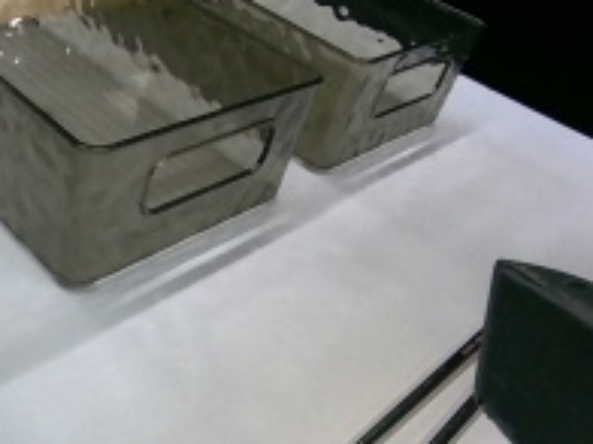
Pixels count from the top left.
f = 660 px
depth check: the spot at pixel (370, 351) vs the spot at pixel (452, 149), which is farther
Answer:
The spot at pixel (452, 149)
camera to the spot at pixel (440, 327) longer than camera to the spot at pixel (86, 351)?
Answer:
Yes
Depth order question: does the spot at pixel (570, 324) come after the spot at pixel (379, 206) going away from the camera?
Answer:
No
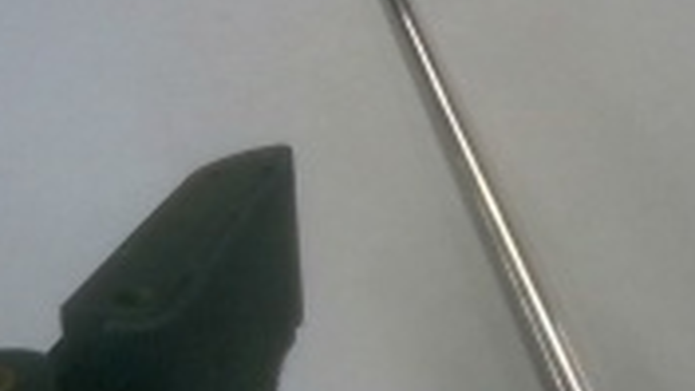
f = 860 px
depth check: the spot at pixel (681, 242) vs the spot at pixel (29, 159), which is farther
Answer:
The spot at pixel (29, 159)
